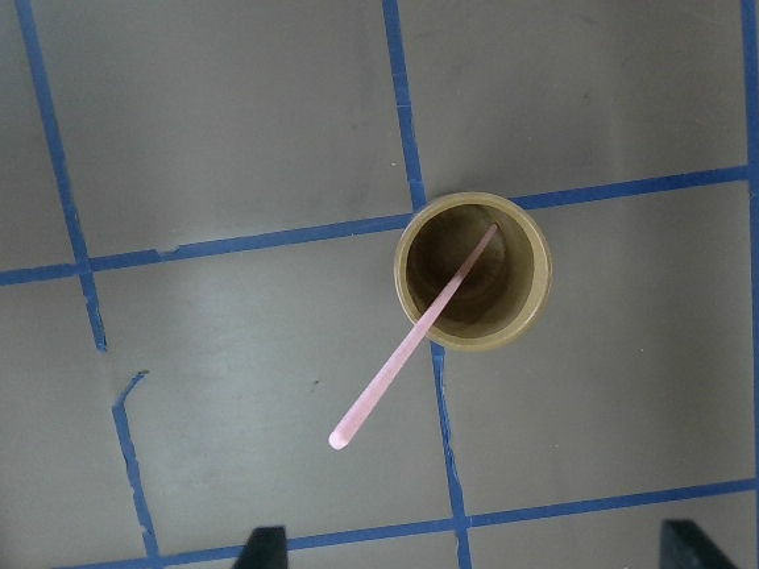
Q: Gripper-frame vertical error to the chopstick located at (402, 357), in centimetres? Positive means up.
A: 2.7
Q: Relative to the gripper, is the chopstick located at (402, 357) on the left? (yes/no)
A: yes
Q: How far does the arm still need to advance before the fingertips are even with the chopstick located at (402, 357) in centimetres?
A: 13.2
